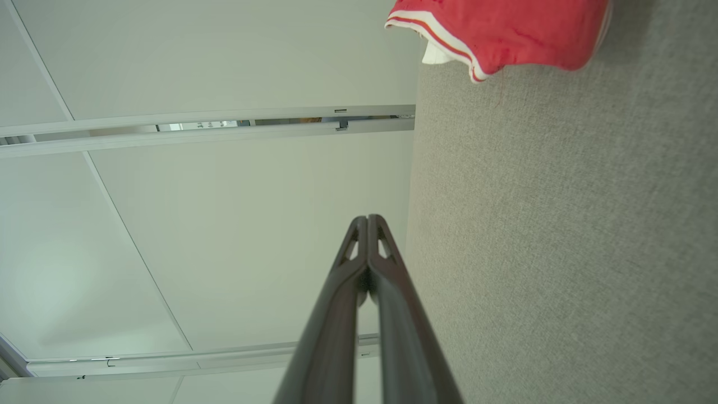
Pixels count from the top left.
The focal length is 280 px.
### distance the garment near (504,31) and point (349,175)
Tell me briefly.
From the garment near (504,31) to point (349,175) it is 776 mm.

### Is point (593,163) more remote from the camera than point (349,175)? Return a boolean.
false

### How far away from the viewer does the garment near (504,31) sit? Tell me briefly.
The garment near (504,31) lies at roughly 132 mm from the camera.

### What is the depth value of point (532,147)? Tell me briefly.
Point (532,147) appears at a camera distance of 182 mm.

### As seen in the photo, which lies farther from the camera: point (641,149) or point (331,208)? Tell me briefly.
Ranking point (641,149) and point (331,208) by depth, the farther comes out as point (331,208).

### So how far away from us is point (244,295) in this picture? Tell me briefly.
Relative to the camera, point (244,295) sits at a depth of 1105 mm.

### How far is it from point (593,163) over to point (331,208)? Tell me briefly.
distance from point (593,163) to point (331,208) is roughly 841 mm

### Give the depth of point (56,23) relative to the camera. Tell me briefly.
Seen from the camera, point (56,23) lies at a depth of 624 mm.

